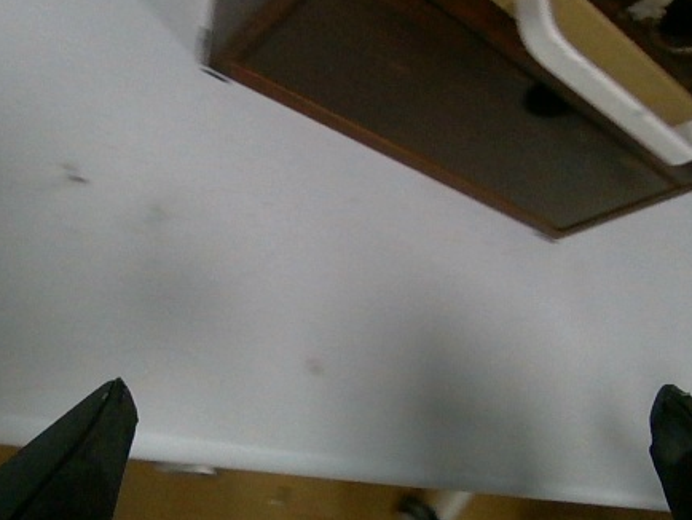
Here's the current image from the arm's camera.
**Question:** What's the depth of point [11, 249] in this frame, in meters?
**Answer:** 0.263

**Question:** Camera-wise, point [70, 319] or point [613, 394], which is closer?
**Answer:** point [70, 319]

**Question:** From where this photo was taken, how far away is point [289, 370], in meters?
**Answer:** 0.338

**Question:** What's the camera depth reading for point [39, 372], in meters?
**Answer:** 0.255

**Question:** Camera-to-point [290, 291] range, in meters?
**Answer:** 0.354

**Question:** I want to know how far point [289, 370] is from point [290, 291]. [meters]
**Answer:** 0.045

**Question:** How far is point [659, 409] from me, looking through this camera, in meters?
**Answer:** 0.100

